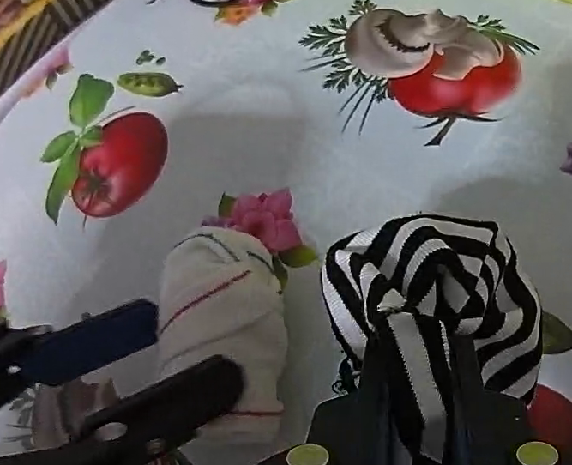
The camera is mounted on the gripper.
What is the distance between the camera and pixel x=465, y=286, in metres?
About 0.117 metres.
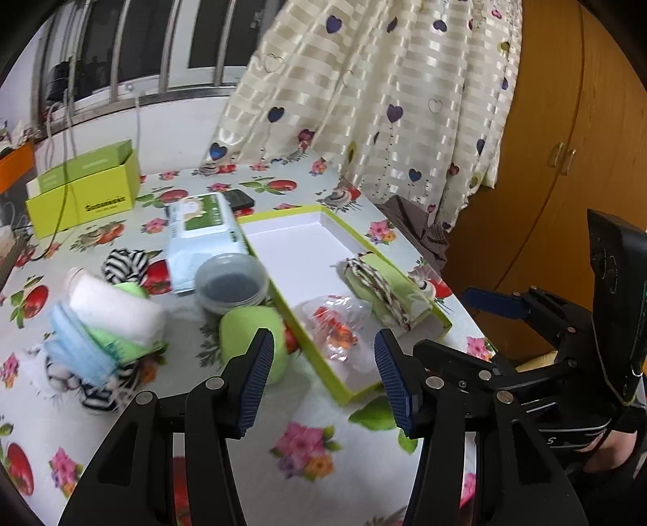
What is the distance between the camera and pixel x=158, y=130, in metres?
About 0.437 metres.
